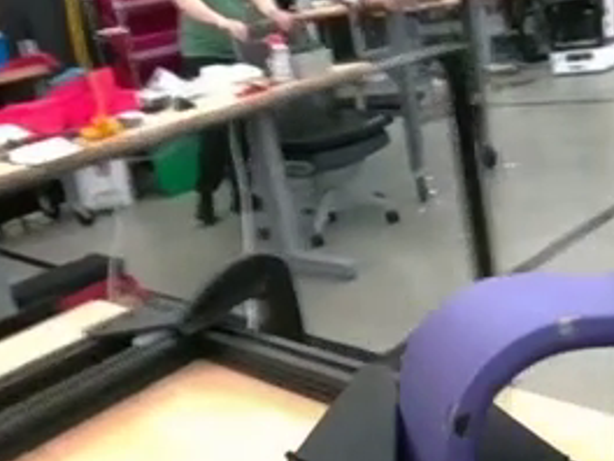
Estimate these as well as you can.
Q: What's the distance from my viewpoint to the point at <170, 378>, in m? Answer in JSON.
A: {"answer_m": 0.462}
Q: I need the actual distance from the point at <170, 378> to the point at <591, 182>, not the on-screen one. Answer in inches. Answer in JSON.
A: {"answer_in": 126.1}
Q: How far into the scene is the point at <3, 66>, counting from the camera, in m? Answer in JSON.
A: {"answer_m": 4.160}
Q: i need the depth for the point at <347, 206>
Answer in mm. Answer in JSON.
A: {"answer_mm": 3857}
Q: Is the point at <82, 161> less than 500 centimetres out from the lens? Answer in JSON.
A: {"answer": true}
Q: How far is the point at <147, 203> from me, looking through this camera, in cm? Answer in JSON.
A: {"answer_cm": 456.4}
